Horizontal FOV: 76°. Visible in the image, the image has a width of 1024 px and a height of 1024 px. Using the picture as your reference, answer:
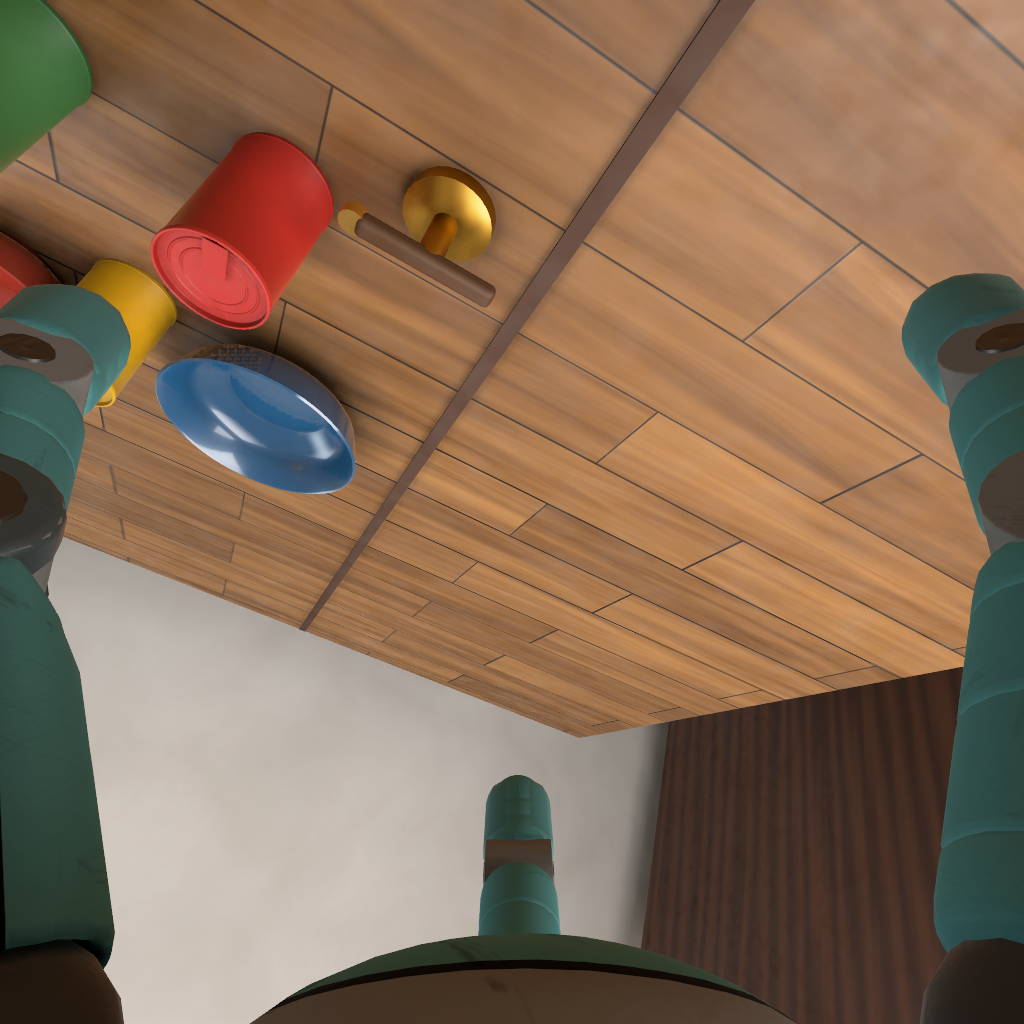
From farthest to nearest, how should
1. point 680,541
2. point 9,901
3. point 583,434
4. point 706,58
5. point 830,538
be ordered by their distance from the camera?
1. point 680,541
2. point 830,538
3. point 583,434
4. point 706,58
5. point 9,901

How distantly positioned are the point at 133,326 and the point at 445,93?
31.0cm

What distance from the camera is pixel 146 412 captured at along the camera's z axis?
691mm

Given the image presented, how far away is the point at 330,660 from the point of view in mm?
1724

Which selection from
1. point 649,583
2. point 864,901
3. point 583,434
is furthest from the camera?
point 864,901

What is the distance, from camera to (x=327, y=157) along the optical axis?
38.6cm

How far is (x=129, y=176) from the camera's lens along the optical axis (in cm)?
43.5

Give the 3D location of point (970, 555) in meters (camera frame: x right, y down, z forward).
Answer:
(0.387, 0.037, 0.547)

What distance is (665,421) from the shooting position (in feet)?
1.65

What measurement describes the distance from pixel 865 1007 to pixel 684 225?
4.336 ft

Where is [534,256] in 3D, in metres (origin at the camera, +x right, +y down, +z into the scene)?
(0.014, -0.161, 0.408)

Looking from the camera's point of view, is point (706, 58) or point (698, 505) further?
point (698, 505)

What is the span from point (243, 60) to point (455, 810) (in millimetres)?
1710

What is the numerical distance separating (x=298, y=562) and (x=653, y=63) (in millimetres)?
793

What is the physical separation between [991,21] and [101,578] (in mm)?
1801

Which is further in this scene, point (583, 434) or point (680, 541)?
point (680, 541)

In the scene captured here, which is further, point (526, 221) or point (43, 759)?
point (526, 221)

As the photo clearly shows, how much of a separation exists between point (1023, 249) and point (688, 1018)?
1.397ft

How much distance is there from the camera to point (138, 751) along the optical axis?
146.7cm

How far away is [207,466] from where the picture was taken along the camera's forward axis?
0.76 meters

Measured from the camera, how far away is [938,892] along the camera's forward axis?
0.06 m

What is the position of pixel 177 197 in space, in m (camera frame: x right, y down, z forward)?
(-0.227, -0.213, 0.439)

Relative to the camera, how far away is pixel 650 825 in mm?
1937
